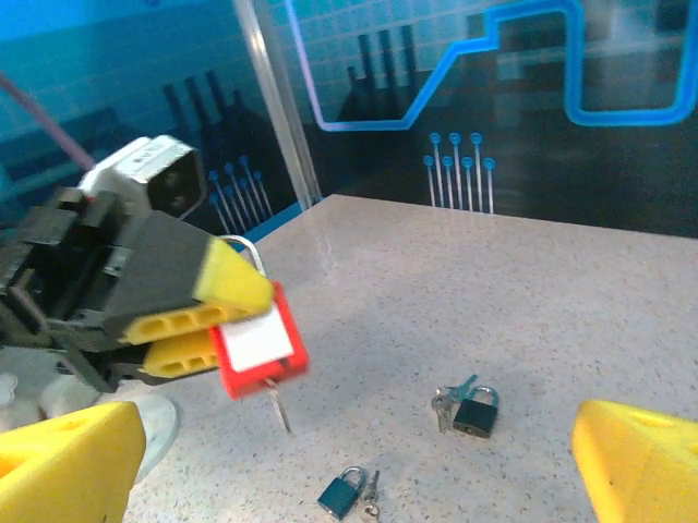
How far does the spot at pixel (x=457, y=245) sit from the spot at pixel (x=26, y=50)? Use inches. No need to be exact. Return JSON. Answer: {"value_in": 26}
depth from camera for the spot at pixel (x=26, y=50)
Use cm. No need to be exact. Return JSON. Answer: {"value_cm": 58}
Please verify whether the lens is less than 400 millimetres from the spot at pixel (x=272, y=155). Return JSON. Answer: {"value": false}
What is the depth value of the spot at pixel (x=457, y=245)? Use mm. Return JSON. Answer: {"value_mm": 636}
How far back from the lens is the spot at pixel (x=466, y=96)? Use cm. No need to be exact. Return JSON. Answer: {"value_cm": 63}
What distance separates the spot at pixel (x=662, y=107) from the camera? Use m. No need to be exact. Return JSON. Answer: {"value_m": 0.48}
